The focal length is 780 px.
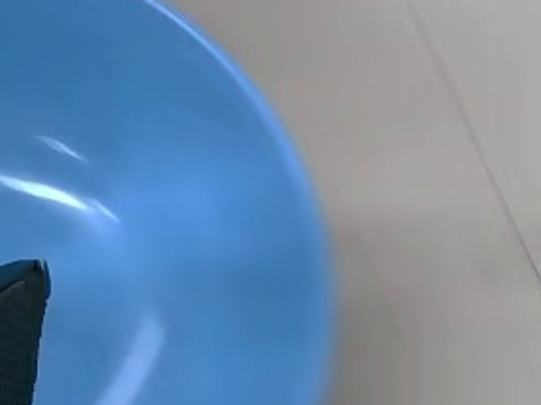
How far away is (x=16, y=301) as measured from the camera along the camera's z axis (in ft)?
0.286

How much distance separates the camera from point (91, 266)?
0.690ft

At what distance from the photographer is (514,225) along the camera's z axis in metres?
0.319

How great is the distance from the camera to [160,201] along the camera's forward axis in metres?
0.215

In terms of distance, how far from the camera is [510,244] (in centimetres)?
31.0

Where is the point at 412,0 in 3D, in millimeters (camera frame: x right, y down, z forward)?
(65, -93, 362)

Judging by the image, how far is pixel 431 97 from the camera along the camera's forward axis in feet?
1.109

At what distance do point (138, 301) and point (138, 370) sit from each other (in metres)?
0.019

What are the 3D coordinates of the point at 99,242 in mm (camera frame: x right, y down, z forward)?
(-47, 11, 213)

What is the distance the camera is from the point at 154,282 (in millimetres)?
211

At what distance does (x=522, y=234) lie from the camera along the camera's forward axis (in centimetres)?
31.8

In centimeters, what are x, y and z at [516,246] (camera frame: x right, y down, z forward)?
(9.6, 1.7, 31.1)

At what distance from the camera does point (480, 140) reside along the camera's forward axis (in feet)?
1.112
